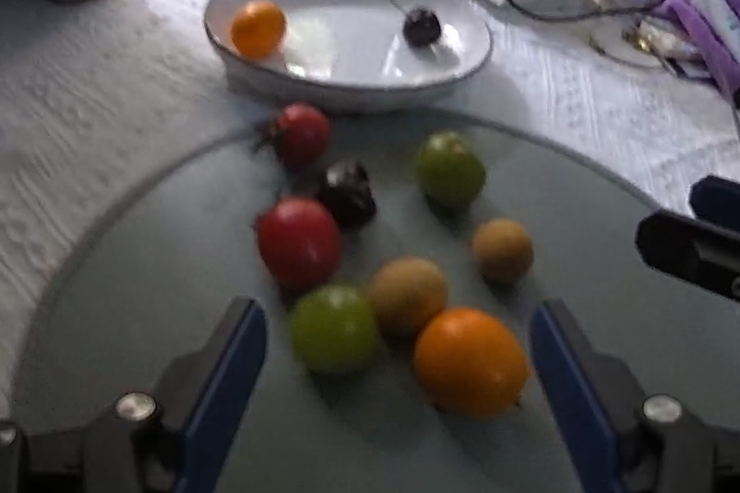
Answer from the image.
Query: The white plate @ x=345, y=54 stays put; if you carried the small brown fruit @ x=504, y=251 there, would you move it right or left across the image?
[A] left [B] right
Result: A
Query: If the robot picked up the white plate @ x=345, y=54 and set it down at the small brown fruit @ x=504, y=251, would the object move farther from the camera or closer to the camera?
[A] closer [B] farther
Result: A
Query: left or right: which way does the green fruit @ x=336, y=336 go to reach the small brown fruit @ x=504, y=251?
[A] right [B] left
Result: A
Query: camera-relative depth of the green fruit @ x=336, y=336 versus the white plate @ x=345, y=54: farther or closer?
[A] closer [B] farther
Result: A
